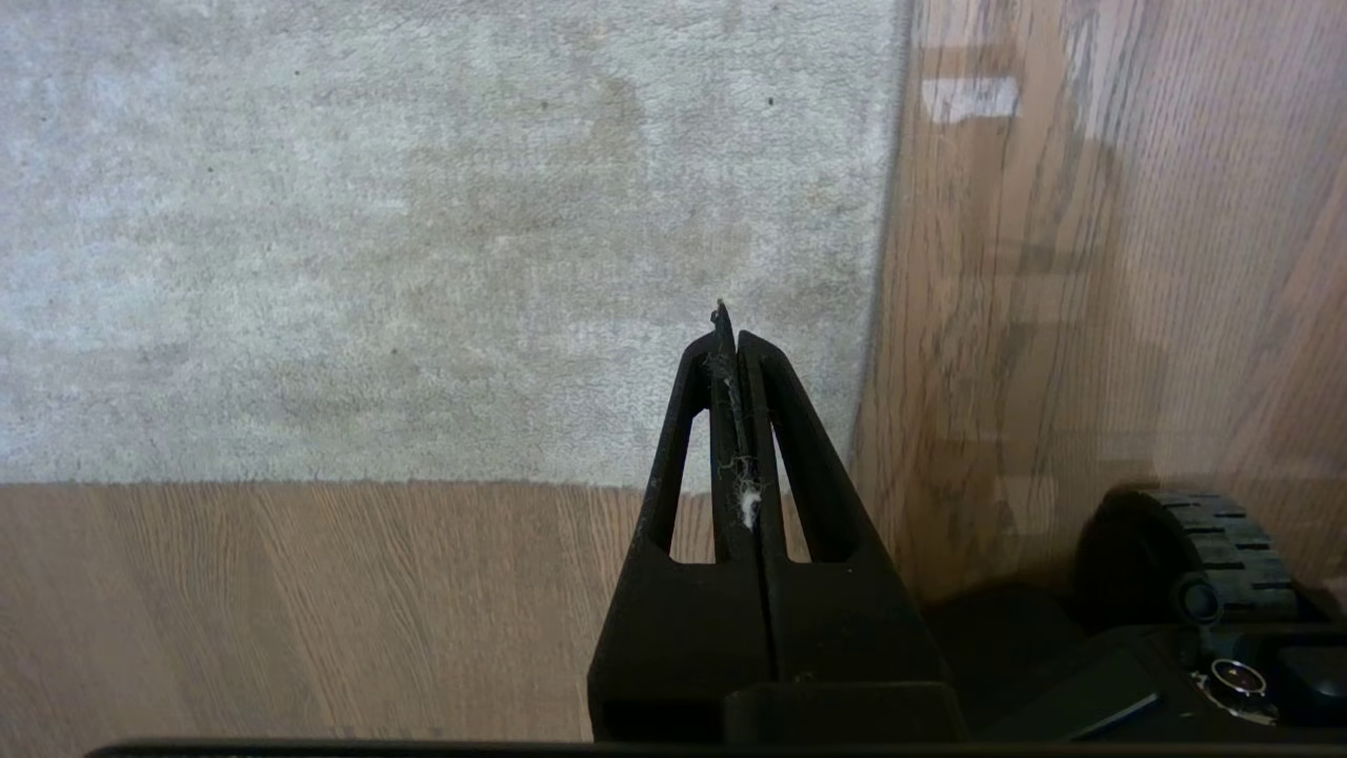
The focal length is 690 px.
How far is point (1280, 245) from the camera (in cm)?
44.9
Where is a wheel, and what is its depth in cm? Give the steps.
Location: (1166, 540)
Opposite edges: (1076, 559), (1277, 553)
Apparent span = sqrt((1277 - 1076)^2 + (559 - 553)^2) = 201 px
True span ≈ 13.5 cm
Distance = focal length * true span / apparent span = 690 * 13.5 / 201 = 46.3 cm
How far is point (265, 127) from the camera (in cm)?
43.1
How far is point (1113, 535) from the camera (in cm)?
49.8
